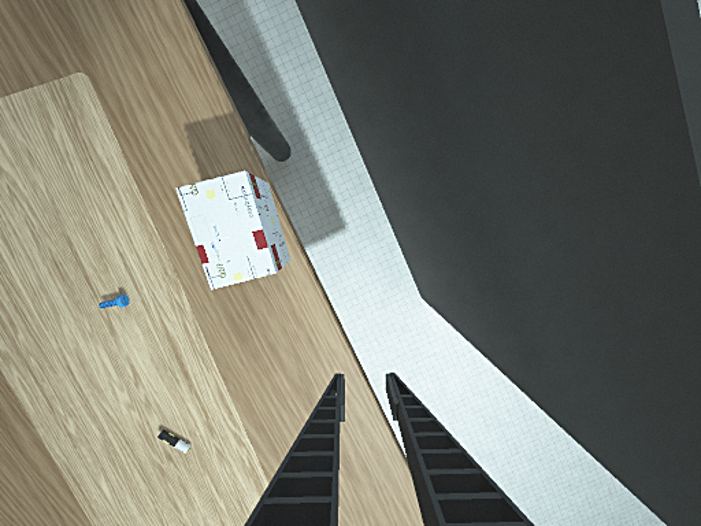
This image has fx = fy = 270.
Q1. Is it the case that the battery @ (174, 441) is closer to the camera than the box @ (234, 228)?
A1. no

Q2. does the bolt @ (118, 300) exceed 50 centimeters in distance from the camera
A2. no

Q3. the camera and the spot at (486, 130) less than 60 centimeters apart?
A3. yes

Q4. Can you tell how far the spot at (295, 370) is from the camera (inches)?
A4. 14.5

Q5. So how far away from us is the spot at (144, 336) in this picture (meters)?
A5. 0.350

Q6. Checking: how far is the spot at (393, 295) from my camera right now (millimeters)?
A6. 1296

